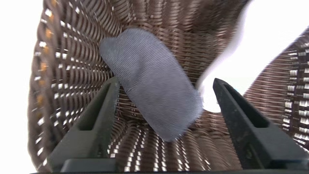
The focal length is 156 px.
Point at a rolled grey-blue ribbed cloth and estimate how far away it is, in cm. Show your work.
Location: (154, 84)
Edge pixels: (128, 97), (177, 61)
Size in the image = sqrt((177 - 128)^2 + (97 - 61)^2) = 61 px
True size ≈ 7.8 cm
Depth = focal length * true size / size in the image = 156 * 7.8 / 61 = 19.9 cm
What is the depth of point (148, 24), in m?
0.208
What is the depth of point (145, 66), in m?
0.196
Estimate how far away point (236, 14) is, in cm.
17.2
